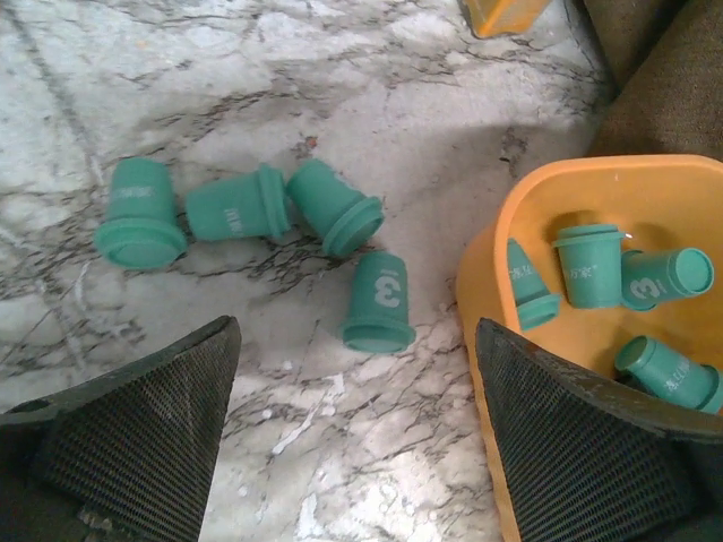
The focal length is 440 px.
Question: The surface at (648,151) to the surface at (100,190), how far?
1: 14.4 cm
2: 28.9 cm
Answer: 2: 28.9 cm

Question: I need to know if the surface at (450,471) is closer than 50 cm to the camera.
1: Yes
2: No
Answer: 1: Yes

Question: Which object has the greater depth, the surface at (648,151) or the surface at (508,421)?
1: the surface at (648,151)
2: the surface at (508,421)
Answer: 1: the surface at (648,151)

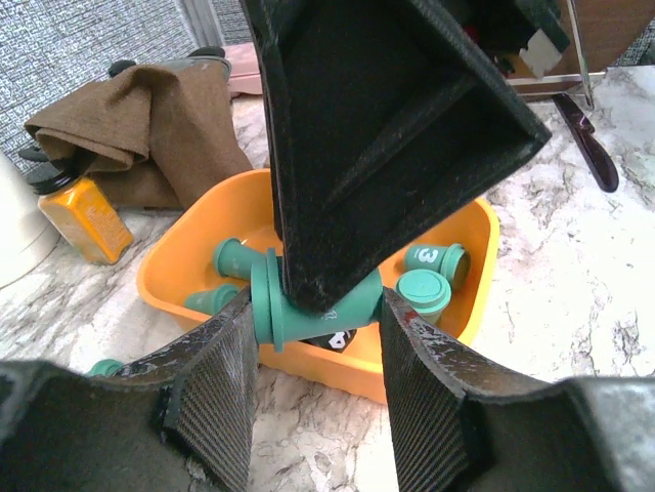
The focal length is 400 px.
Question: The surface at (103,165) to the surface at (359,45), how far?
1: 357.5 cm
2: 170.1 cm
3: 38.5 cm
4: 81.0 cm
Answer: 3: 38.5 cm

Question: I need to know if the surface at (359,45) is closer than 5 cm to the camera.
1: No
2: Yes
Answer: 1: No

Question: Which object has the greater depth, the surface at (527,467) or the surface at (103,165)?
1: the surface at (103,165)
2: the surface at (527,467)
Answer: 1: the surface at (103,165)

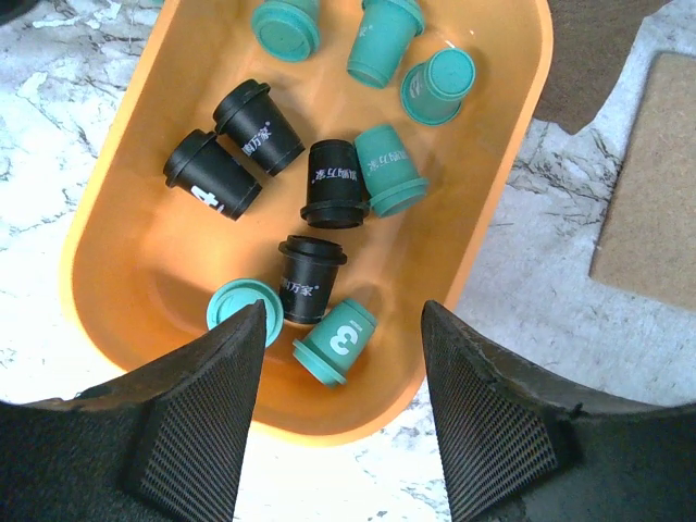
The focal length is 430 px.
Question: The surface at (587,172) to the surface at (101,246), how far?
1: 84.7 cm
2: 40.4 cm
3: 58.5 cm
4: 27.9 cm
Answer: 4: 27.9 cm

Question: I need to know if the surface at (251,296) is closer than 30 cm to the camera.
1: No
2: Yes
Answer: 2: Yes

